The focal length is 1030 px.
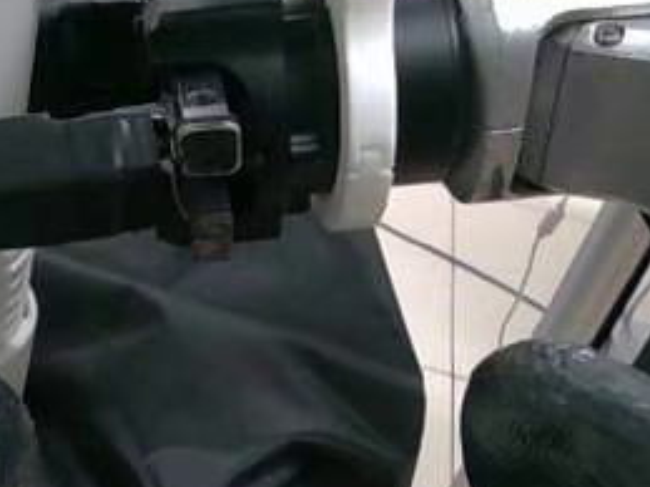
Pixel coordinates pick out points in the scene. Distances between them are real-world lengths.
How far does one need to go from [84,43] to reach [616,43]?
0.373 ft

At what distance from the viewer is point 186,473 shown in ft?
0.793

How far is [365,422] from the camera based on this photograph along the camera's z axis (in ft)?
0.915

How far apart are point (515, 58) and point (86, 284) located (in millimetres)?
136

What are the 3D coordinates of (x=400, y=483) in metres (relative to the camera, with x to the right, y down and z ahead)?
(0.020, 0.064, 0.273)

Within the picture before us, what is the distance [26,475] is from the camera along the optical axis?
0.097 metres

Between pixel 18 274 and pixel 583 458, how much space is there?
177 millimetres

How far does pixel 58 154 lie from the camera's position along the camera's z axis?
198 millimetres

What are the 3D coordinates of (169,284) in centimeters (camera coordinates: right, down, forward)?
(-4.7, 1.3, 30.6)

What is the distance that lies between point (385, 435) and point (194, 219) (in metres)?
0.100

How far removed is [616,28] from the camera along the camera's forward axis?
0.227 meters

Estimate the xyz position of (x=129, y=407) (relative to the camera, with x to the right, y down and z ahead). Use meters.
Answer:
(-0.049, 0.042, 0.251)

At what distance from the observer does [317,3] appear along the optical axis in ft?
0.713

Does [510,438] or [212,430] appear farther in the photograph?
[212,430]

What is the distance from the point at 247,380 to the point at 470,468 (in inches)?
6.95

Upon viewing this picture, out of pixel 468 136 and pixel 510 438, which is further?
pixel 468 136

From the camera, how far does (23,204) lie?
0.199 meters

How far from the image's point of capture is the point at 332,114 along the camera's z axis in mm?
218

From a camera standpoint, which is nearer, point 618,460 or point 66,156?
point 618,460

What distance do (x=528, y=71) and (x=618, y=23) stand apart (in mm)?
20

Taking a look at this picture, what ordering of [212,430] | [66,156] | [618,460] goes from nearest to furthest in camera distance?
[618,460]
[66,156]
[212,430]

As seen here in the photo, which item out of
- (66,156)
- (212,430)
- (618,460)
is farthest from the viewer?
(212,430)

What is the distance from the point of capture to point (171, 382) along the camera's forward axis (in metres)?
0.264
